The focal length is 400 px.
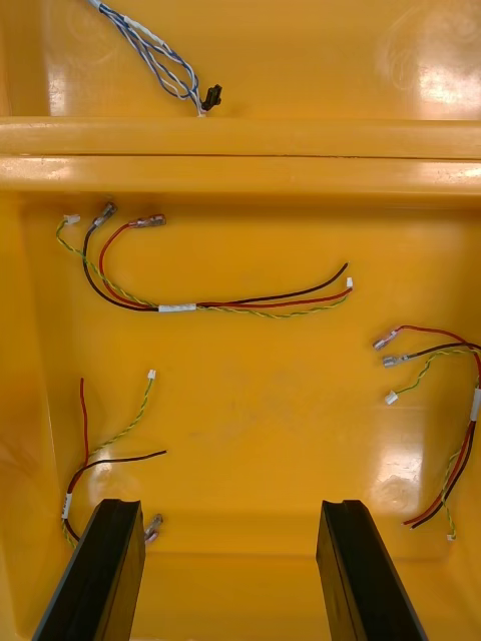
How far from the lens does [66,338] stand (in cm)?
26.3

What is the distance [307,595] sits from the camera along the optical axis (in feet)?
0.92

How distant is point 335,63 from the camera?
21.6cm

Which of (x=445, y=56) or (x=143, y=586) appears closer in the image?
(x=445, y=56)

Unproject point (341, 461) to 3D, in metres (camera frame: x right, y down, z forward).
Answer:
(0.079, 0.102, 0.286)

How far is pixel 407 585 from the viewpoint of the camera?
0.964 ft

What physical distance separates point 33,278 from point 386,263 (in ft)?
0.74

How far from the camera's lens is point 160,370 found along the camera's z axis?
26.8 cm

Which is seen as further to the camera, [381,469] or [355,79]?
[381,469]

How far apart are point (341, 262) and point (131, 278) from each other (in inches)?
5.21

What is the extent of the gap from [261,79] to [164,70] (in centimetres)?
5.4

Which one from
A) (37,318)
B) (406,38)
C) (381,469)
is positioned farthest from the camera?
(381,469)

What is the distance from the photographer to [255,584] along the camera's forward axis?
0.949 feet

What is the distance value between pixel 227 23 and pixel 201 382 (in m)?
0.21

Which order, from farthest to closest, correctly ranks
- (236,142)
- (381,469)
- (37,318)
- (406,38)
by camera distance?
(381,469) > (37,318) > (406,38) > (236,142)

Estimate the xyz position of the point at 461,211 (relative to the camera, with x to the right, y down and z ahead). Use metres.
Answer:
(0.140, -0.066, 0.238)

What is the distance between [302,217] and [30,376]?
0.664 ft

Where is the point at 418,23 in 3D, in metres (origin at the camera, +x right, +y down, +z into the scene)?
(0.100, -0.160, 0.210)

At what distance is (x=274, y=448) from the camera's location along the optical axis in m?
0.28

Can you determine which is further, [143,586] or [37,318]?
[143,586]

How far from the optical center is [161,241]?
0.24 metres

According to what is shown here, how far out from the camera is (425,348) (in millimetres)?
261

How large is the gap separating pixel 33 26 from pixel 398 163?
0.679 ft
